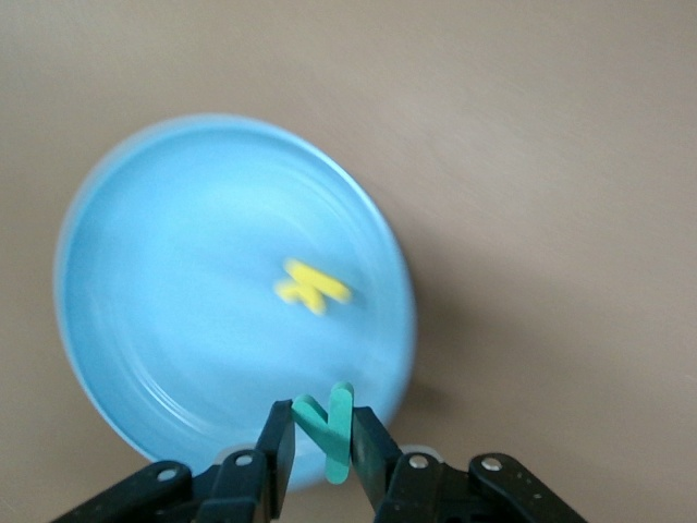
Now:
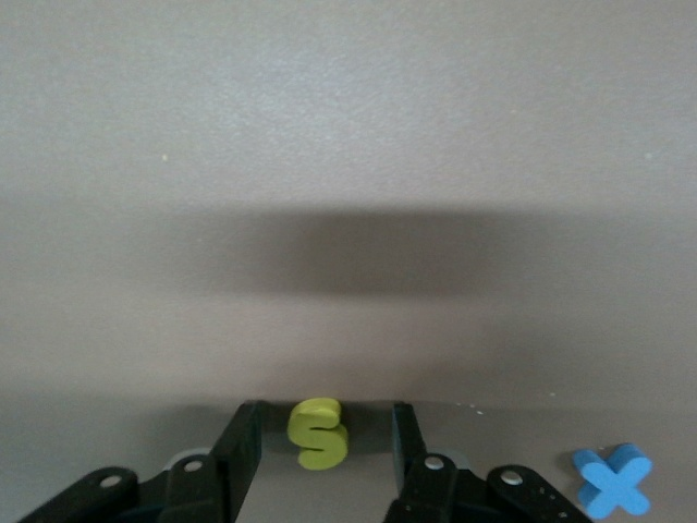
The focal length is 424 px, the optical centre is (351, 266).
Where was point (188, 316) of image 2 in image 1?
[646, 469]
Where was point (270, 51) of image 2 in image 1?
out of view
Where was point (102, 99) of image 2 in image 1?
[676, 326]
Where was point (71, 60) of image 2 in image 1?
[671, 297]
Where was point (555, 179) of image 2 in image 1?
out of view
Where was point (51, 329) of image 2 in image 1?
[546, 435]
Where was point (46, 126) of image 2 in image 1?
[628, 325]
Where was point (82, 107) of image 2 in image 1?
[659, 324]
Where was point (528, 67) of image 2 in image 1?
out of view
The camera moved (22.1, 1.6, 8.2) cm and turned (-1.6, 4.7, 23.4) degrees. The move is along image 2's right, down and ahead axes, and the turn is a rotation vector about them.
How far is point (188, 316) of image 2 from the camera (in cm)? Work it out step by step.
Same point in image 1: (646, 469)
Lens distortion: small
With the camera's turn undone = (646, 469) rotated by (1.6, -4.7, -23.4) degrees = (645, 326)
Parallax in x = 645 - 188 = 457 px
Pixels from centre = 645 - 351 = 294 px
Depth = (focal length * move right - pixels from centre * move ahead) / parallax = (424 * 22.1 - 294 * 8.2) / 457 = (9370.4 - 2410.8) / 457 = 6959.6 / 457 = 15.2 cm
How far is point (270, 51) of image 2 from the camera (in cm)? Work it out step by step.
Same point in image 1: out of view, so can't triangulate
Estimated depth ~ 13.2 cm
